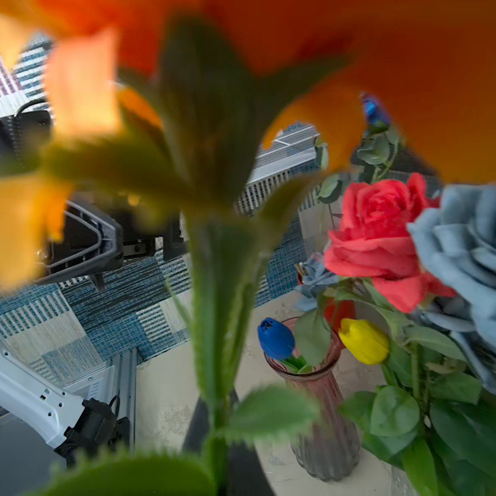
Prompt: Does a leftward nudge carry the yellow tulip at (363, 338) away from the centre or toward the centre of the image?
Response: Toward the centre

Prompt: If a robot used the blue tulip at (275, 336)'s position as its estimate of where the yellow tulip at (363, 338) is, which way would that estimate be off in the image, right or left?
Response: Left

